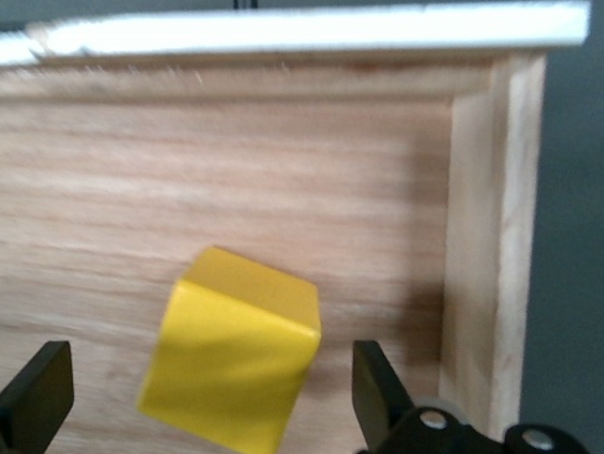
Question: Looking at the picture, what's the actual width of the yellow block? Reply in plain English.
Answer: Somewhere near 53 millimetres.

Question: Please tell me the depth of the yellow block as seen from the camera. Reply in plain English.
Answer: 165 millimetres.

